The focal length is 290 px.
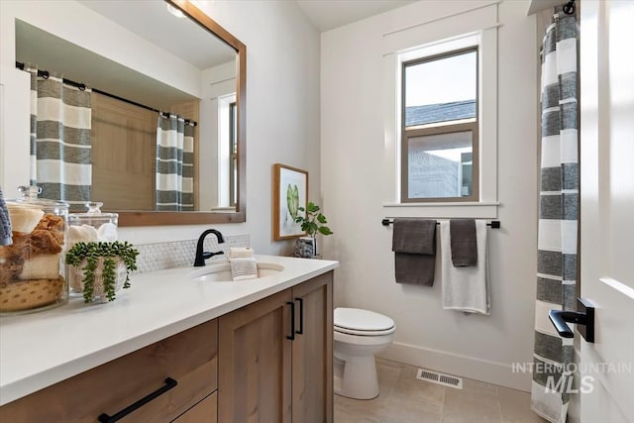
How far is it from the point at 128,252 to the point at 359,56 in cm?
228

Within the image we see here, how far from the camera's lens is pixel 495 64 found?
6.33 feet

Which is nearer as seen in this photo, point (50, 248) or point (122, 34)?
point (50, 248)

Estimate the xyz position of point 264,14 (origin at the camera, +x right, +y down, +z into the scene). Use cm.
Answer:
(-34, -126, 187)

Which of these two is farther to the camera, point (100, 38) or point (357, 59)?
point (357, 59)

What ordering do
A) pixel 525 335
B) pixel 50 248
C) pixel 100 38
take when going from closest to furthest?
pixel 50 248
pixel 100 38
pixel 525 335

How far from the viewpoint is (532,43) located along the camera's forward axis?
1839 mm

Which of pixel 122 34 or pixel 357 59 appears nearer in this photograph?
pixel 122 34

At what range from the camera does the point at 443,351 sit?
2.08m

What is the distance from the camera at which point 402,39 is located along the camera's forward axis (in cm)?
221

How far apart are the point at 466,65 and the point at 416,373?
7.36 ft

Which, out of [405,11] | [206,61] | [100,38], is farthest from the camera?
[405,11]

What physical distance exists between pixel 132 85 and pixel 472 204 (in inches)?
79.2

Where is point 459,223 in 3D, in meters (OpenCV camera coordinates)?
(0.96, 0.08, 1.97)

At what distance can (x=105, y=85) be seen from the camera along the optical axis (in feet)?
3.43

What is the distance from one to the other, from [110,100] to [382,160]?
5.77 ft

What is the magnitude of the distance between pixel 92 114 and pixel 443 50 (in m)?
2.24

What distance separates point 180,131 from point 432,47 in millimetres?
1891

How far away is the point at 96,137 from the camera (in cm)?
101

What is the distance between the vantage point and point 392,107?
2242 millimetres

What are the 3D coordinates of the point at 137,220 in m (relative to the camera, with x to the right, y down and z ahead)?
(-0.69, 0.03, 1.12)

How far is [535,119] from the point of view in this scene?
1.83 meters

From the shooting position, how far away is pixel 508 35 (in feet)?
6.23
